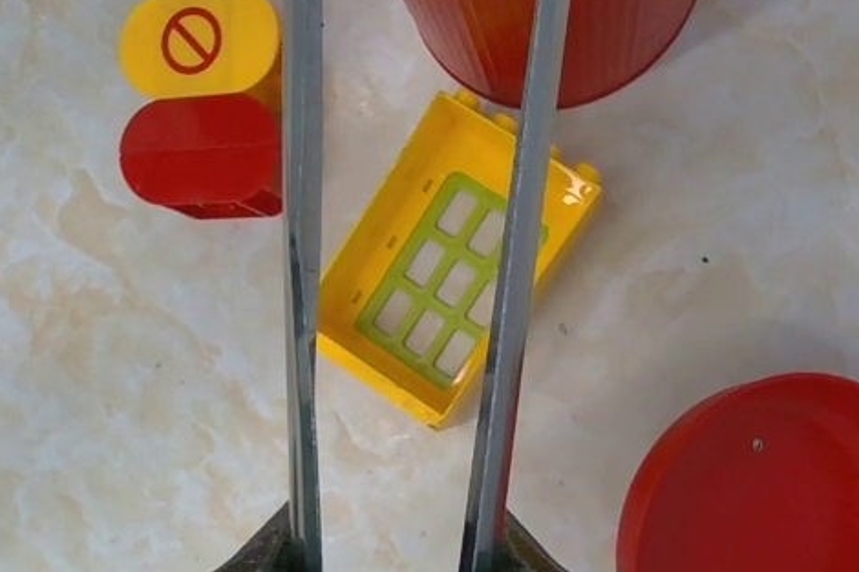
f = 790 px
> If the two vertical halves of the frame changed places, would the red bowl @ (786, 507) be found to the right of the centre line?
No
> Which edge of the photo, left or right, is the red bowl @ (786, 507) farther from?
Left
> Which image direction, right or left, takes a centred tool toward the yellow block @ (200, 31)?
Left
